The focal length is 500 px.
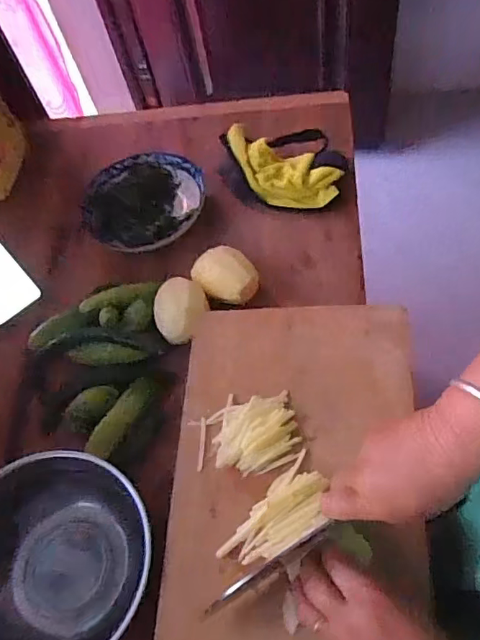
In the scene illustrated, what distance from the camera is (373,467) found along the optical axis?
34.1 centimetres

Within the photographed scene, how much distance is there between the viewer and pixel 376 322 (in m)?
0.532

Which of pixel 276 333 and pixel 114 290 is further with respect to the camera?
pixel 114 290

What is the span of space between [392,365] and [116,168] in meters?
0.518

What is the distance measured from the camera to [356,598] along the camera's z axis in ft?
1.090

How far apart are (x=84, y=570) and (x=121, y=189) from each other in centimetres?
51.7

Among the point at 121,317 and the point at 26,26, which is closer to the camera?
the point at 121,317

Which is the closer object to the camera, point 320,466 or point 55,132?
point 320,466

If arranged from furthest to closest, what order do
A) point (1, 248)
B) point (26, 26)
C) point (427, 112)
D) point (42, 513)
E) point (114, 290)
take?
point (427, 112), point (26, 26), point (1, 248), point (114, 290), point (42, 513)

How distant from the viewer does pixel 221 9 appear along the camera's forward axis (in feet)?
5.060

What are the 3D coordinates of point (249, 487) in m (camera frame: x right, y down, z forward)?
(0.011, 0.161, 0.452)

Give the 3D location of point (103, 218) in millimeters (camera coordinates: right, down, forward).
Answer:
(-186, -132, 735)

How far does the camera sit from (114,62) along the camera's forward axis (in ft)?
5.873

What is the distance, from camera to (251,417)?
1.574 feet

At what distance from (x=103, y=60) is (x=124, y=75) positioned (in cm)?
7.4

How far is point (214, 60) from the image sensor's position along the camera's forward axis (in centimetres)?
170.2

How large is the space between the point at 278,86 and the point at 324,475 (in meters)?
1.598

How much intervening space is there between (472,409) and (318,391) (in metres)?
0.196

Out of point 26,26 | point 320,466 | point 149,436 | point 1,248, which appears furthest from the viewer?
point 26,26

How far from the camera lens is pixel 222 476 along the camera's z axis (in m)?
0.463

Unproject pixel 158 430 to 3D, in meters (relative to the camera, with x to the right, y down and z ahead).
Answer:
(-0.092, 0.133, 0.574)

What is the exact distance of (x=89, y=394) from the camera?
57.3 cm

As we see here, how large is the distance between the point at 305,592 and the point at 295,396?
0.196m
